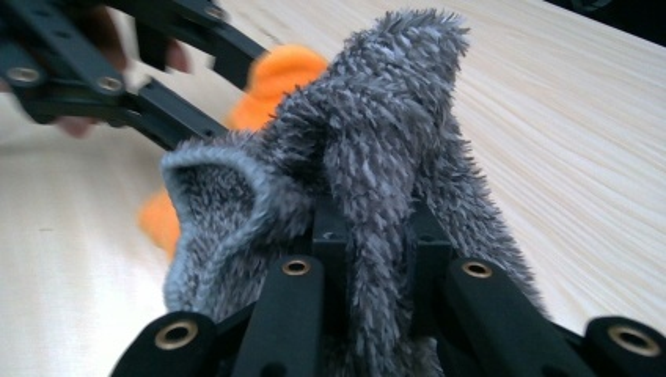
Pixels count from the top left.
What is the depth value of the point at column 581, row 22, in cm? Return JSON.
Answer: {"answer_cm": 39.9}
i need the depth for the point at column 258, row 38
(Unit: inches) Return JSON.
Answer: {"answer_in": 14.3}
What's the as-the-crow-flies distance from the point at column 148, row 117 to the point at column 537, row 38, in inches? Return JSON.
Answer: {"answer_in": 16.1}
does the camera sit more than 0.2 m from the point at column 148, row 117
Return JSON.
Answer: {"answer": false}
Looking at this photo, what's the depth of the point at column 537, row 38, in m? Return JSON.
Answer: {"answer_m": 0.373}
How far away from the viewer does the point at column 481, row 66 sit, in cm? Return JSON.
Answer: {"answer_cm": 33.4}
